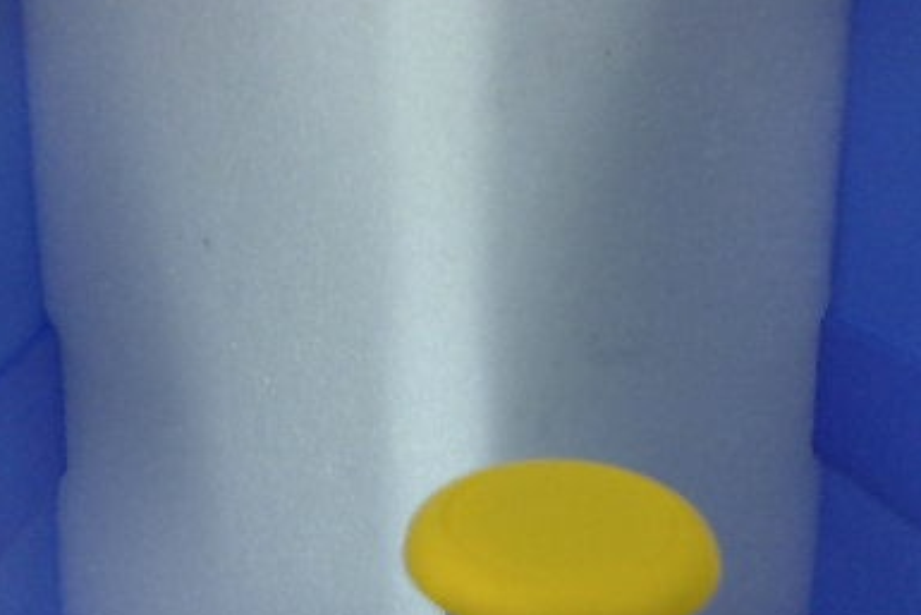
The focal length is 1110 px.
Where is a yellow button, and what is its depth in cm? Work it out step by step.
Position in the image: (549, 551)
Edges: (405, 555), (718, 555)
Span in pixels = 718 - 405 = 313 px
Physical span ≈ 4.1 cm
Distance = focal length * physical span / span in pixels = 1110 * 4.1 / 313 = 14.5 cm
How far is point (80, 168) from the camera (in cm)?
22.3
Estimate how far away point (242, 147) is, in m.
0.23
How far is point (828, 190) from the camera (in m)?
0.24
